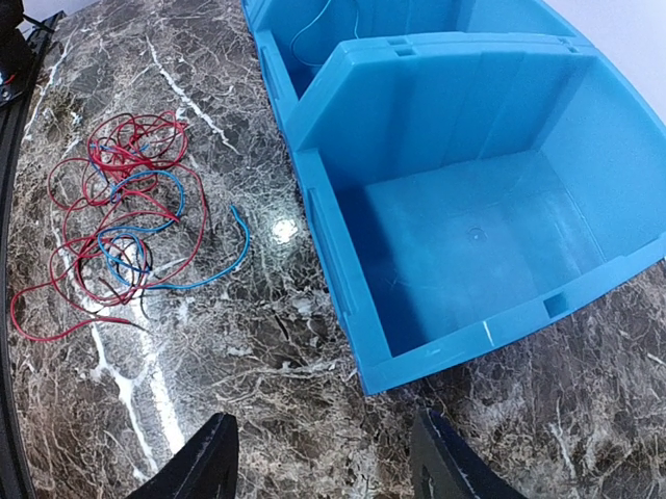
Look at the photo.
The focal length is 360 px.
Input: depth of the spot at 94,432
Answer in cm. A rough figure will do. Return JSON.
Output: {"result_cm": 18}
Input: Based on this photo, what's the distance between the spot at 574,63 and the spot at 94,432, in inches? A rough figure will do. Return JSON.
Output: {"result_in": 16}
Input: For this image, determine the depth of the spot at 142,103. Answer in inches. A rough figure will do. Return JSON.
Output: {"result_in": 12}
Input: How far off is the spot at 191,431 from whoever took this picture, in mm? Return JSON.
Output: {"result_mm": 189}
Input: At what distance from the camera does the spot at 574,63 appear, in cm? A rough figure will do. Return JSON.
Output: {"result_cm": 18}
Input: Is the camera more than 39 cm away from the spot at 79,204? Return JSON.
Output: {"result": false}
